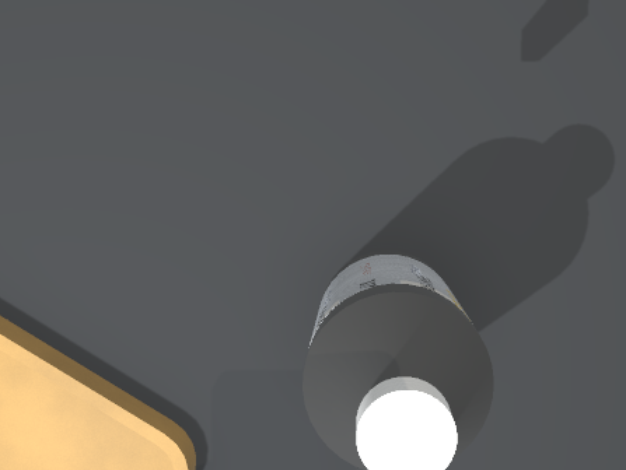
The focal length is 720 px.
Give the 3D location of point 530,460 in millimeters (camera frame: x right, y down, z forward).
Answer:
(116, 121, 377)

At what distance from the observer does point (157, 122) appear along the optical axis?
37.1cm

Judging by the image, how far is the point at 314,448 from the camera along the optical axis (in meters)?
0.384

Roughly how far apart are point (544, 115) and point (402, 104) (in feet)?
0.231

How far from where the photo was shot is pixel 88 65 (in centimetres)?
37.0

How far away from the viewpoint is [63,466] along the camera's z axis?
0.391 metres

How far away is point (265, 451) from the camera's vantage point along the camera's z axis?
0.386 m

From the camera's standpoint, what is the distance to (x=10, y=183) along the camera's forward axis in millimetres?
379

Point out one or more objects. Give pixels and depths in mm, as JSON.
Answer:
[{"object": "bottle", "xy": [397, 369], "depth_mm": 230}]

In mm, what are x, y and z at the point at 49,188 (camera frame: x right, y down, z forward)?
(-134, -24, 378)

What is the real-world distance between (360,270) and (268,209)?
72 millimetres

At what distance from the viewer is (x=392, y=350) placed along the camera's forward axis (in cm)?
23.7

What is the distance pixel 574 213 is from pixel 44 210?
271mm

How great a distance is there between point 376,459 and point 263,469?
190 millimetres

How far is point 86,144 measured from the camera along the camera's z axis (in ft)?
1.228
